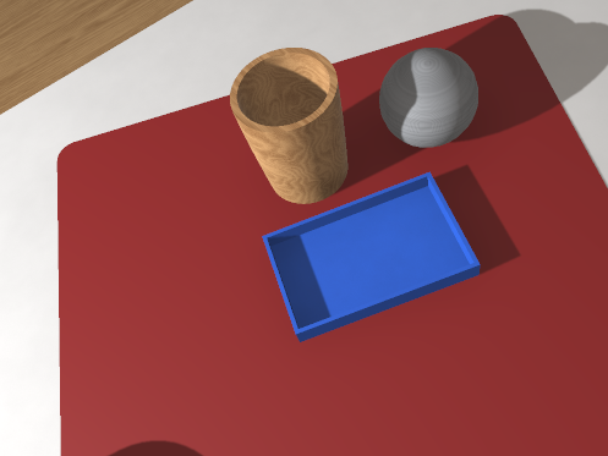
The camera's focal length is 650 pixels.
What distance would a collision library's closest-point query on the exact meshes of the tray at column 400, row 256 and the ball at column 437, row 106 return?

~1.8cm.

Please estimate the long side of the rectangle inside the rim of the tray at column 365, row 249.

~11.7cm.

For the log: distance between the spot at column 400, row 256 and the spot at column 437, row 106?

~9.9cm.

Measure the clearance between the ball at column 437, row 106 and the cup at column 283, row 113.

~2.8cm.

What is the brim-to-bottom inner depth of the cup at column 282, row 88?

~8.5cm.

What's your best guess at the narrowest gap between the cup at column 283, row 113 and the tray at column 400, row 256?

~1.9cm.

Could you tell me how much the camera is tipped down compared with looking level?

~58°.

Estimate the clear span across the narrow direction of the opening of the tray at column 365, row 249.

~7.2cm.

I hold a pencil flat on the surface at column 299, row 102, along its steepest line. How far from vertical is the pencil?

~3°.

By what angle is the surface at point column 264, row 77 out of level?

~88°.

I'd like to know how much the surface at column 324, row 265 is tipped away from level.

~0°.

